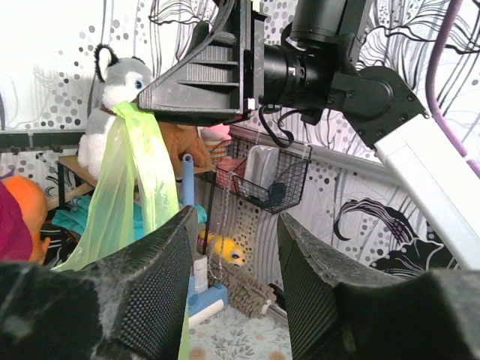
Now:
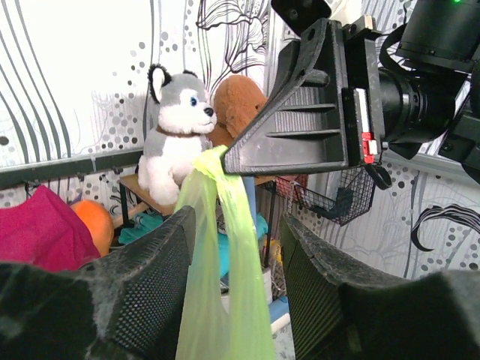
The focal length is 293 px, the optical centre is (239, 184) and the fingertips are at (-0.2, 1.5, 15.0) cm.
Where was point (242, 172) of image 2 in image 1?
[153, 109]
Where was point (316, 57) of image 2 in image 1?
[224, 20]
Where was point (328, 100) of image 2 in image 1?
[233, 58]
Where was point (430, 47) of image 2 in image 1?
[309, 27]
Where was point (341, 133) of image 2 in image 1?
[239, 87]
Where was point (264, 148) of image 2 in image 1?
[174, 92]
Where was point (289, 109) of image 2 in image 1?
[200, 63]
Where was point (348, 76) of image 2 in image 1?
[251, 40]
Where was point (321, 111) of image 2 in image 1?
[227, 68]
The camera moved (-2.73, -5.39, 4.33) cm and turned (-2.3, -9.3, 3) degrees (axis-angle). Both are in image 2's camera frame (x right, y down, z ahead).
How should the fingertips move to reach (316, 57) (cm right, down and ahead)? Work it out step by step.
Same point in image 1: (224, 20)
Lens distortion: small
Without the rotation = (224, 20) rotated by (2.3, 9.3, -3) degrees = (263, 4)
Disparity in x = 263 - 316 = -53 px
Pixels from centre = 263 - 239 = 24 px
Depth = (focal length * move right - pixels from centre * move ahead) / disparity = (293 * (-2.73) - 24 * 4.33) / (-53) = (-799.89 - 103.92) / (-53) = -903.81 / (-53) = 17.1 cm
Right of the camera = (x - centre x) * depth / focal length = (316 - 239) * 17.1 / 293 = 4.5 cm
Down from the camera = (y - centre y) * depth / focal length = (57 - 184) * 17.1 / 293 = -7.4 cm
Offset = (right, down, depth) - fingertips = (4.5, -7.4, 17.1) - (-0.2, 1.5, 15.0) = (4.7, -8.9, 2.1) cm
Would the fingertips close on that exact spot? no
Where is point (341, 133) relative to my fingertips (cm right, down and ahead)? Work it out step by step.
Same point in image 1: (239, 87)
Lens distortion: small
Without the rotation = (239, 87) rotated by (2.3, 9.3, -3) degrees = (282, 71)
Disparity in y = 71 - 133 = -62 px
Pixels from centre = 71 - 184 = -113 px
Depth = (focal length * move down - pixels from centre * move ahead) / disparity = (293 * (-5.39) - (-113) * 4.33) / (-62) = (-1579.27 - (-489.29)) / (-62) = -1089.98 / (-62) = 17.6 cm
Right of the camera = (x - centre x) * depth / focal length = (341 - 239) * 17.6 / 293 = 6.1 cm
Down from the camera = (y - centre y) * depth / focal length = (133 - 184) * 17.6 / 293 = -3.1 cm
Offset = (right, down, depth) - fingertips = (6.1, -3.1, 17.6) - (-0.2, 1.5, 15.0) = (6.3, -4.6, 2.6) cm
Would the fingertips close on that exact spot? no
